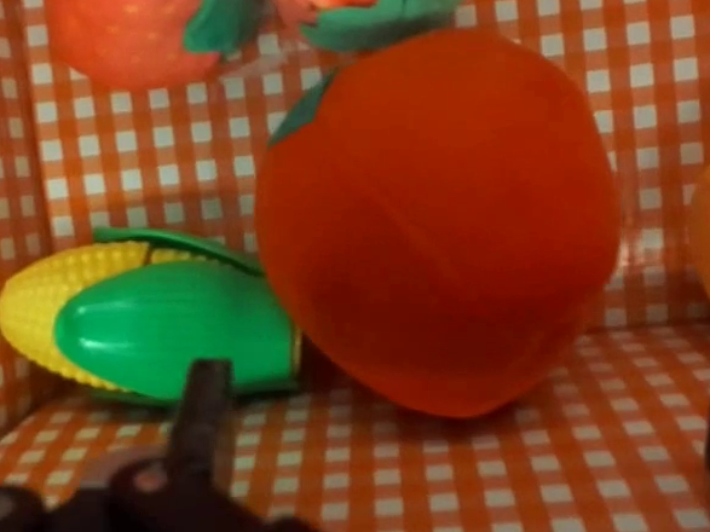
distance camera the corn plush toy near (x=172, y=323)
About 20.6 cm.
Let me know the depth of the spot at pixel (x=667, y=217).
About 23.9 cm.
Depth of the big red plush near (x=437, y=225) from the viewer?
About 17.4 cm.
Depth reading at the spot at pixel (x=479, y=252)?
About 17.4 cm.
